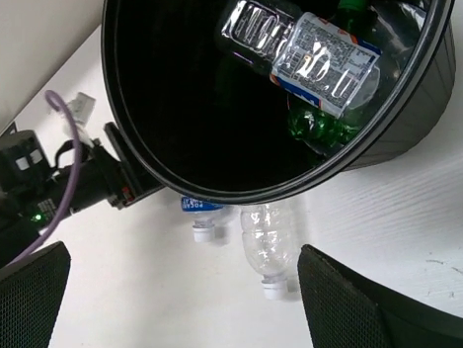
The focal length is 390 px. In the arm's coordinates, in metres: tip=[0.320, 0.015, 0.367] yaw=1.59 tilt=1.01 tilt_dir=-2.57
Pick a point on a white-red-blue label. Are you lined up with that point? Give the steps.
White-red-blue label: at (317, 57)
Spot straight below the gripper: (401, 203)
Gap right in the image ≈ -0.037 m
Gap up in the image ≈ 0.127 m
Image right, in the arm's axes = (cos(yaw), sin(yaw)) = (cos(1.59), sin(1.59)) = (-0.019, 1.000)
Image up, in the arm's axes = (-sin(yaw), cos(yaw)) = (-1.000, -0.019)
Move = gap right × image right + gap up × image up = -0.037 × (-0.019, 1.000) + 0.127 × (-1.000, -0.019) = (-0.126, -0.039) m
Goal = tip + move = (0.320, 0.015) + (-0.126, -0.039) = (0.194, -0.024) m
Length of the move = √((-0.126)² + (-0.039)²) = 0.132 m
Lined up (within 0.02 m)? 0.132 ≥ 0.02, so no
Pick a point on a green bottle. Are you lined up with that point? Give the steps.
Green bottle: at (317, 127)
Spot straight below the gripper: (401, 203)
Gap right in the image ≈ -0.072 m
Gap up in the image ≈ 0.081 m
Image right, in the arm's axes = (cos(yaw), sin(yaw)) = (cos(1.59), sin(1.59)) = (-0.019, 1.000)
Image up, in the arm's axes = (-sin(yaw), cos(yaw)) = (-1.000, -0.019)
Move = gap right × image right + gap up × image up = -0.072 × (-0.019, 1.000) + 0.081 × (-1.000, -0.019) = (-0.080, -0.074) m
Goal = tip + move = (0.320, 0.015) + (-0.080, -0.074) = (0.240, -0.059) m
Length of the move = √((-0.080)² + (-0.074)²) = 0.109 m
Lined up (within 0.02 m)? 0.109 ≥ 0.02, so no
